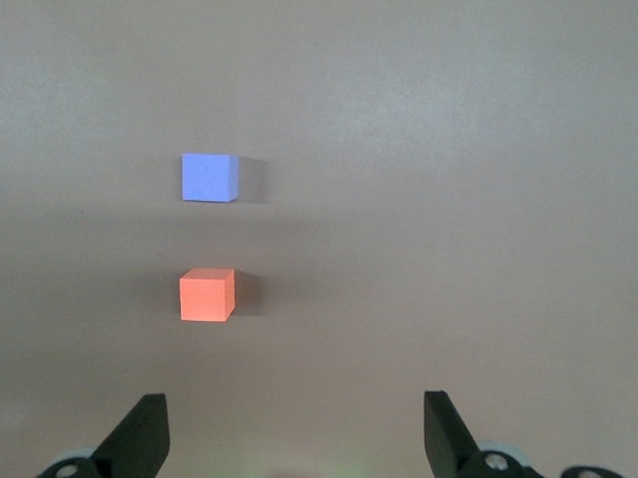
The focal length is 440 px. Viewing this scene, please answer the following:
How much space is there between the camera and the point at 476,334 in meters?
0.654

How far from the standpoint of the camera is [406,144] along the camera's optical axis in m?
0.604

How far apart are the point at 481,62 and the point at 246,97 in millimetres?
321

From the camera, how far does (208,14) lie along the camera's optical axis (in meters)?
0.582

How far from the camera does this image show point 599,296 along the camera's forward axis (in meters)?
0.633

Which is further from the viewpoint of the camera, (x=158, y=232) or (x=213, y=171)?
(x=158, y=232)

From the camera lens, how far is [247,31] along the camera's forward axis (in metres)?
0.584

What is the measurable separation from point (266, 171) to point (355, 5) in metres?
0.250

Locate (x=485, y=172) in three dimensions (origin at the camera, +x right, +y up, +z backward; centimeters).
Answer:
(23.4, 9.4, -60.6)

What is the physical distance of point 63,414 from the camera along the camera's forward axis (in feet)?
2.345

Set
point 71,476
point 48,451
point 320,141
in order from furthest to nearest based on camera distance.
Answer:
1. point 48,451
2. point 320,141
3. point 71,476

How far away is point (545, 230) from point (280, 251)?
38.5cm

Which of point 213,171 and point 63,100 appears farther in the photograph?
point 63,100

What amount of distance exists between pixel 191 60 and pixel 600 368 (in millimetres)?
755

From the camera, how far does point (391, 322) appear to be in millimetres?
657

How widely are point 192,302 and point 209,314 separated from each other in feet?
0.094

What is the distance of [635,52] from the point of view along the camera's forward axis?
0.566 metres

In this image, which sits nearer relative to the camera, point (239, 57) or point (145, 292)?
point (239, 57)

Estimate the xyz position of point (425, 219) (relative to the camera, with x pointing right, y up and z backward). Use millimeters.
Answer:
(153, 28, -623)

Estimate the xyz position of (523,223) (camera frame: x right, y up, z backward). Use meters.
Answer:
(0.294, 0.022, -0.618)

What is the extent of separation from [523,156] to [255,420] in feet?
1.880

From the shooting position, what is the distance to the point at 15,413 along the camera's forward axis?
719 millimetres

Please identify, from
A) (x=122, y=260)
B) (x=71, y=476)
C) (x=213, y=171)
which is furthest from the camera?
(x=122, y=260)
